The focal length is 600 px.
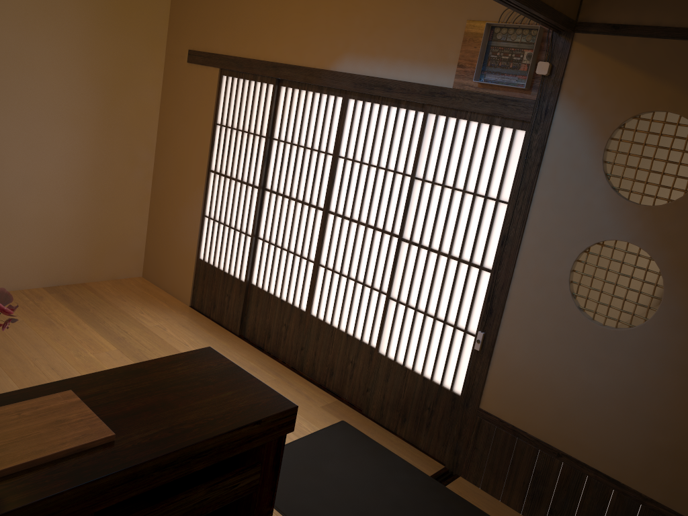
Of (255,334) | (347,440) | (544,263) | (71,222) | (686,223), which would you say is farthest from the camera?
(71,222)

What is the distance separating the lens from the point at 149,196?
5.44 metres

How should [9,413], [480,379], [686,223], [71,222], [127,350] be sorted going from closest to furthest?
1. [9,413]
2. [686,223]
3. [480,379]
4. [127,350]
5. [71,222]

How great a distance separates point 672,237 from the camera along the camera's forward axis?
2613mm

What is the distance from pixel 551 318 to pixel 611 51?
4.27 feet

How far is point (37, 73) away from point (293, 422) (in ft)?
12.4

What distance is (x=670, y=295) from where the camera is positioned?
2630 mm

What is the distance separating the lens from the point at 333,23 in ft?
12.6

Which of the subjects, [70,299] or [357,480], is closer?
[357,480]

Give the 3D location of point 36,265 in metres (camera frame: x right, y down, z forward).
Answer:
(-2.51, 0.20, 4.86)

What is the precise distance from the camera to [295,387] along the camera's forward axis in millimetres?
4065

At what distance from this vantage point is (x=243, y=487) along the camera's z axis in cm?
187

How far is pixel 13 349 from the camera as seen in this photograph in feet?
12.7

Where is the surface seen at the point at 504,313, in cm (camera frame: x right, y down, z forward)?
(86, 39, 316)

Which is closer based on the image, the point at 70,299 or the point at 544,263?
the point at 544,263

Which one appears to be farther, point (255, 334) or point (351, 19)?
point (255, 334)

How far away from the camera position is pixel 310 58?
4010 millimetres

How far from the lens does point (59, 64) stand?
4.55m

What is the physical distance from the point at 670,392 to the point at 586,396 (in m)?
0.38

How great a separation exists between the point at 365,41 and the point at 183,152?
2.09m

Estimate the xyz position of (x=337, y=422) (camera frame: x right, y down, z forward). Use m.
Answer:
(-0.04, 1.14, 3.71)

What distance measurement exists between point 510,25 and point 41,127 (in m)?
3.54

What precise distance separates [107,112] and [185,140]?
658 mm
